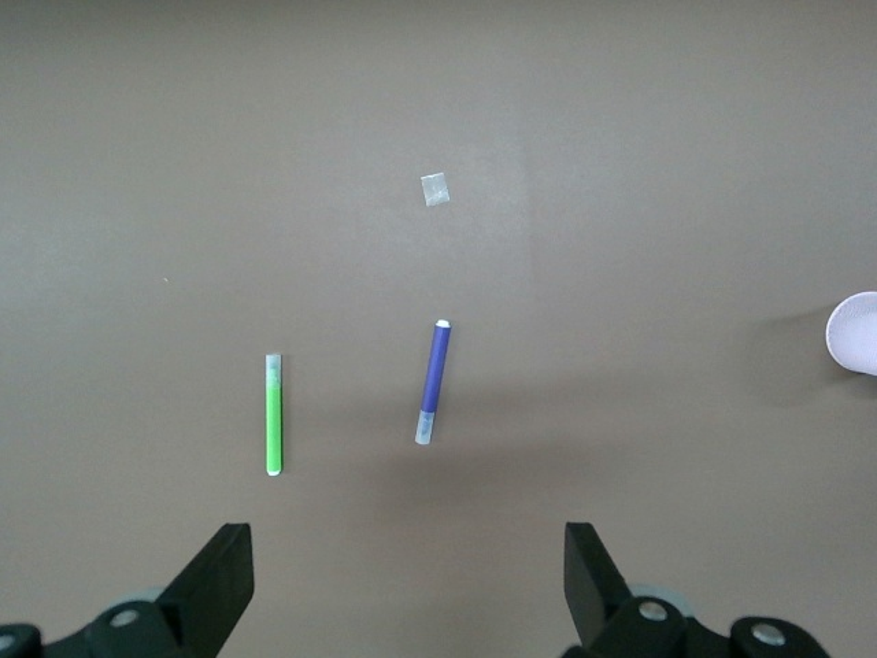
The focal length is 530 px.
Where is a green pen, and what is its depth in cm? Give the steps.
Location: (272, 359)
Edge pixels: (274, 354), (274, 474)
Size in pixels = 474 - 354 = 120 px
Actual size ≈ 13.2 cm
Distance = focal length * actual size / size in pixels = 530 * 13.2 / 120 = 58.3 cm
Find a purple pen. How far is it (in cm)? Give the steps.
Location: (443, 328)
Edge pixels: (422, 444), (444, 319)
Size in pixels = sqrt((444 - 422)^2 + (444 - 319)^2) = 127 px
Actual size ≈ 13.6 cm
Distance = focal length * actual size / size in pixels = 530 * 13.6 / 127 = 56.8 cm
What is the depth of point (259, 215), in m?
0.55
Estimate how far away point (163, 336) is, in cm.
57.3
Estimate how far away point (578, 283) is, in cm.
53.9
